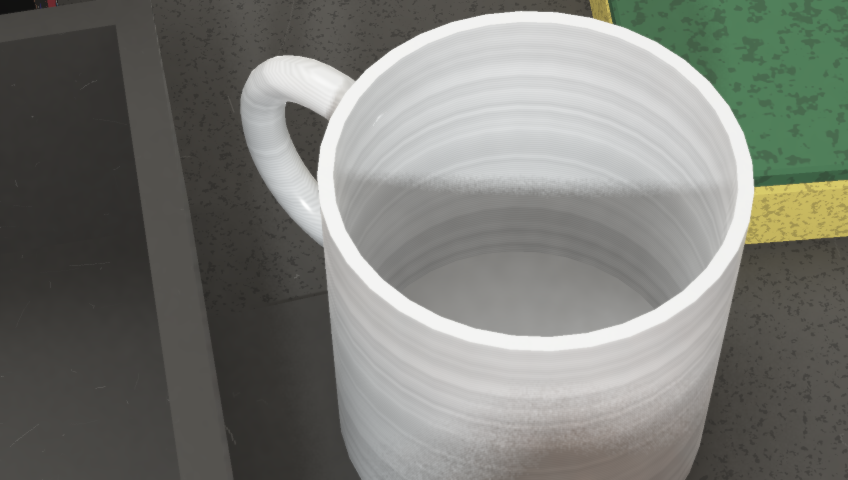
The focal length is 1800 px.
Which is the more faraway one, the point at (731, 244) or the point at (20, 249)? Answer: Probably the point at (20, 249).
What depth does the camera see the mug at (517, 237) at? Answer: It's about 0.430 m away.
Give me the depth of the point at (90, 362). Answer: Close to 0.420 m.
What's the depth of the point at (89, 402) in this frame? Answer: It's 0.413 m away.
Between the point at (386, 231) and the mug at (517, 237), what's the distance? Answer: Around 0.040 m.
The point at (386, 231): more than 0.8 m from the lens or not? Answer: No
Say how far the point at (731, 244) is from the point at (522, 99). Answer: 0.072 m
Tell me the distance from the viewpoint to the point at (423, 157). Answer: Maybe 0.395 m.
